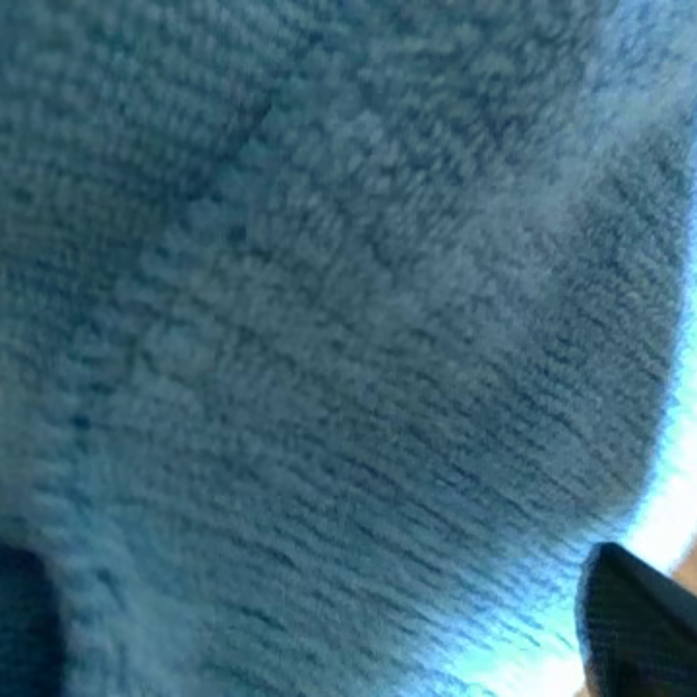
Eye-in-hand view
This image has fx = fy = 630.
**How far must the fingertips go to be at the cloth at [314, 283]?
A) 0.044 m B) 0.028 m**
A

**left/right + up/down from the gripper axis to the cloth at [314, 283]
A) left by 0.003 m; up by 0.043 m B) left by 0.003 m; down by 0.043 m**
A

